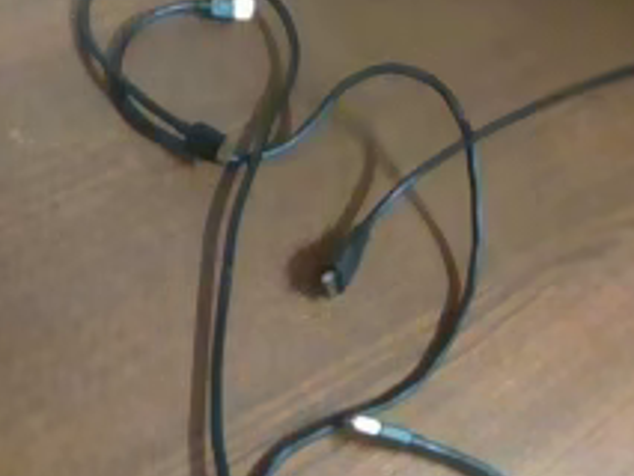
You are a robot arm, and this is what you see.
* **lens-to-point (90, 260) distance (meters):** 0.47
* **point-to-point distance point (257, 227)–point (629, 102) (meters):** 0.33
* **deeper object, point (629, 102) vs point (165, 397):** point (629, 102)
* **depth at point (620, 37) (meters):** 0.78
